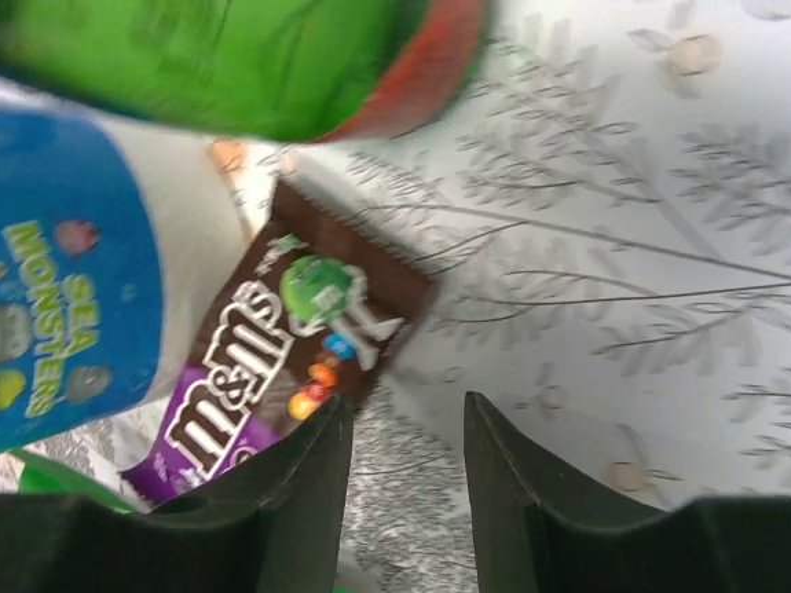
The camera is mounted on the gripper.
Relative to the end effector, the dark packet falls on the left.
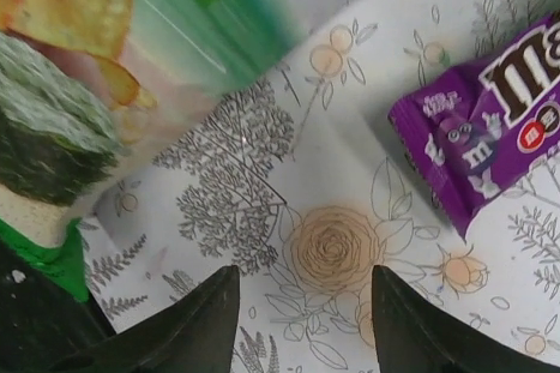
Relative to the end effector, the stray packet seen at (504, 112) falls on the right.
